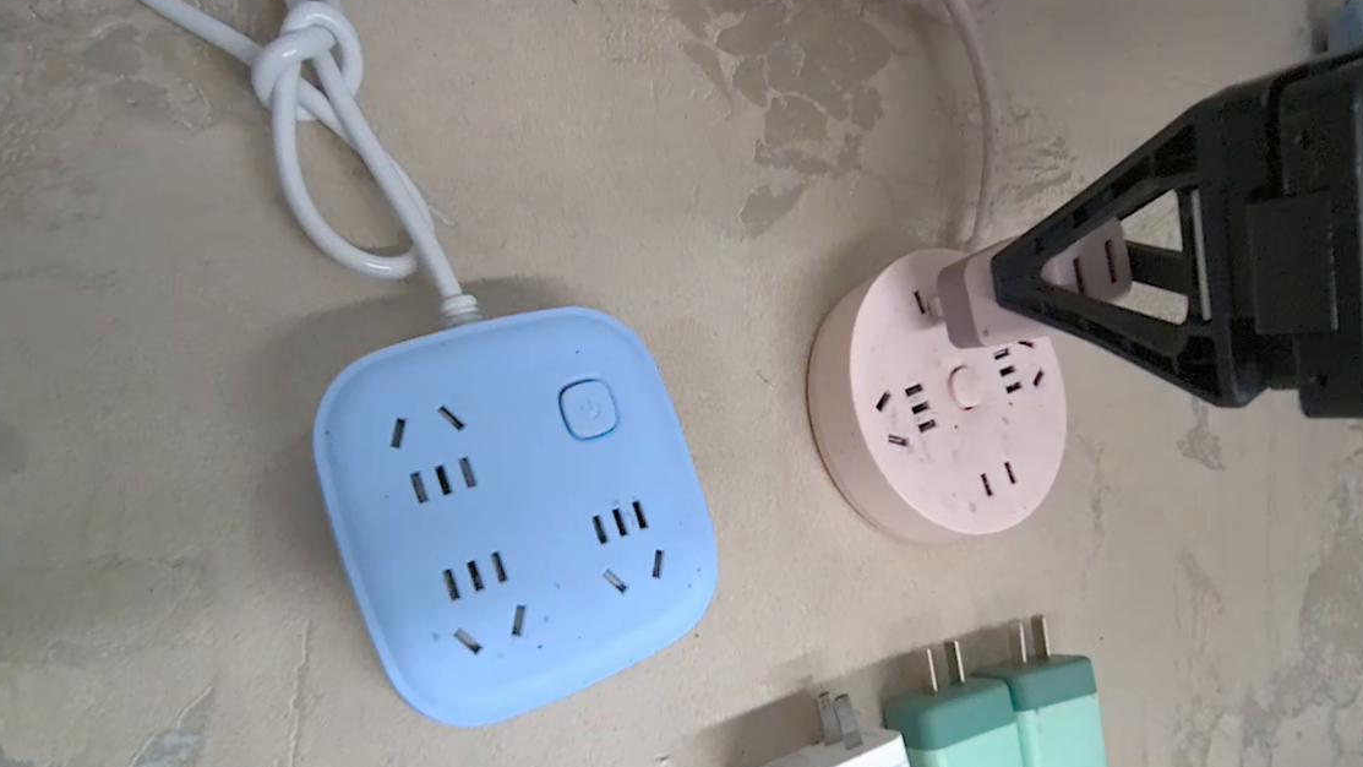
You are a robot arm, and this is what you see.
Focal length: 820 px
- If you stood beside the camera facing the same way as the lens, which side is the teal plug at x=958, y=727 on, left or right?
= right
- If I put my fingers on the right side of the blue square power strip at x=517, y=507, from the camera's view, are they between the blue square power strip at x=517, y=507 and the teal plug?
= yes
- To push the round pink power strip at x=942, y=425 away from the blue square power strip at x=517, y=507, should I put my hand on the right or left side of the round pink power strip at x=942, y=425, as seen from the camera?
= left
